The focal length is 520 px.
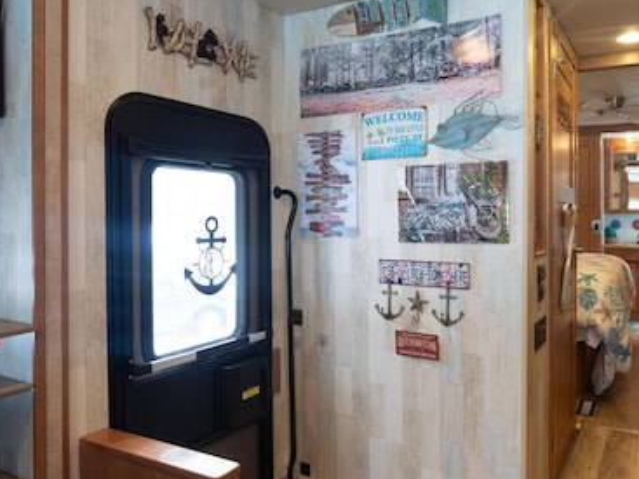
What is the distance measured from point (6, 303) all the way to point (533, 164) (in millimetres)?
1985

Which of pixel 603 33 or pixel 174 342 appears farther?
pixel 603 33

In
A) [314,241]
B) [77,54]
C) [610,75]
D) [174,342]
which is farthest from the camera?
[610,75]

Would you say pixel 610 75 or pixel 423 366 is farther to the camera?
pixel 610 75

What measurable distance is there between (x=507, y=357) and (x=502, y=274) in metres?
0.35

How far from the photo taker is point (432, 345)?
227 cm

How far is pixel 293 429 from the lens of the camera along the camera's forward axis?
8.99ft

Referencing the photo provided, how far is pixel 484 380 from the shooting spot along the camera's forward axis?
2.15 m

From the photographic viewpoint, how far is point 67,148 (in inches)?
71.8

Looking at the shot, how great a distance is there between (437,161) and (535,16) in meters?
0.76

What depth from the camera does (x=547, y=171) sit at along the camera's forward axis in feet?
7.54

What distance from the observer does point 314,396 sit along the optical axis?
8.84 feet

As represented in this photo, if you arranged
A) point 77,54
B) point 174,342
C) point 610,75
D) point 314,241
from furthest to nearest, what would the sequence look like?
1. point 610,75
2. point 314,241
3. point 174,342
4. point 77,54

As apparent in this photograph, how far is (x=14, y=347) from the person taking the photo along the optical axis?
184 centimetres

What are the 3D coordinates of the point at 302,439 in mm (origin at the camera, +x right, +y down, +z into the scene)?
(-72, 1031, 2755)

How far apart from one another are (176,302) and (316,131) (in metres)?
1.03

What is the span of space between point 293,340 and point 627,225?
19.7 feet

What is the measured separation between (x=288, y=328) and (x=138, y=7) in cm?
157

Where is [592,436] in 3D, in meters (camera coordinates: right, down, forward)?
(1.77, 1.28, 3.14)

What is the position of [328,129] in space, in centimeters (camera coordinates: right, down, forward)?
(5, -54, 255)

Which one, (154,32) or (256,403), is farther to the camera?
(256,403)

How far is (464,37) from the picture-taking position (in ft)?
6.95

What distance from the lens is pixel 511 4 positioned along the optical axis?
1996mm
